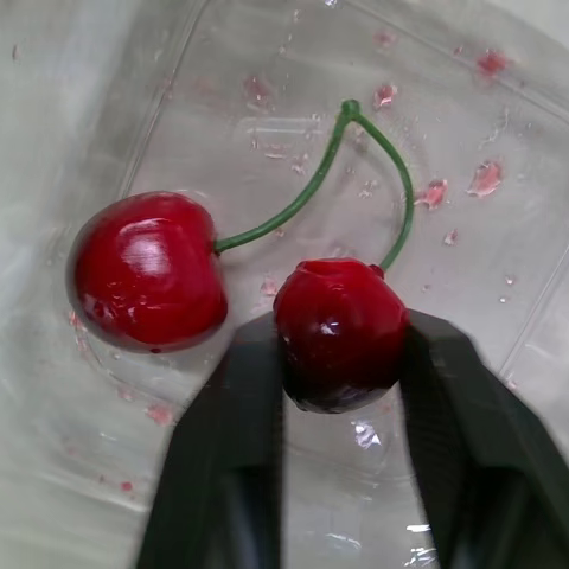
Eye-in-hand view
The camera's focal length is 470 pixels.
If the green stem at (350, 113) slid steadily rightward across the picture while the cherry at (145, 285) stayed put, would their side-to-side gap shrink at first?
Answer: no
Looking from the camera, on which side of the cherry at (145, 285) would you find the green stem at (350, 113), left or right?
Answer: right
